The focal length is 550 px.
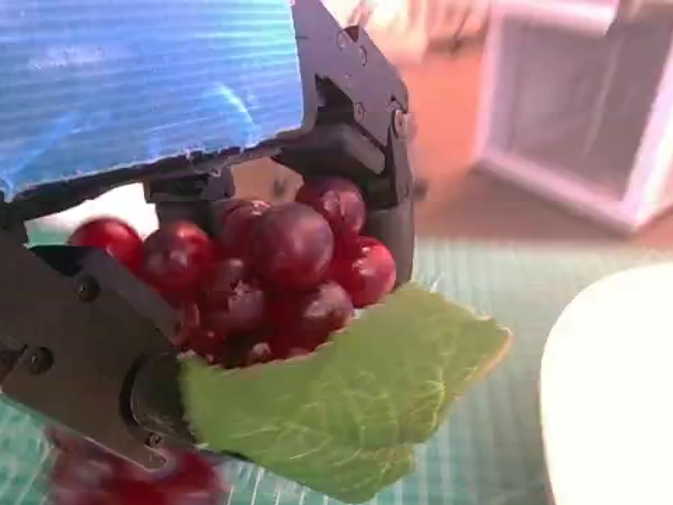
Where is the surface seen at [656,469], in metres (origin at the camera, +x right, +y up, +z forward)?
(0.129, -0.087, 0.228)

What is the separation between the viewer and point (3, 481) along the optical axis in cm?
22.4

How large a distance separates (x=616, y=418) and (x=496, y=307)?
9.4cm

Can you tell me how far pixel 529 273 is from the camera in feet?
1.14

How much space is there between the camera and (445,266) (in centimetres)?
35.3

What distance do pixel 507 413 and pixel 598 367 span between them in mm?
48

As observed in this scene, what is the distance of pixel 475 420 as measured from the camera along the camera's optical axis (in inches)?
9.95

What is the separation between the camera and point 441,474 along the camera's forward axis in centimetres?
22.9

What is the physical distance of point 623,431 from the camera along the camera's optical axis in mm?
238

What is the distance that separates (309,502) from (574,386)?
111mm

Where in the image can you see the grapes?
[266, 272]

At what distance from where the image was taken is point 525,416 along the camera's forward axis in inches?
10.01

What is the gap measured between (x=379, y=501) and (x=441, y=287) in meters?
0.15

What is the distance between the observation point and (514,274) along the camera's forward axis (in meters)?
0.34

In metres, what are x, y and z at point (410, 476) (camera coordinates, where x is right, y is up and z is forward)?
(0.030, -0.092, 0.228)
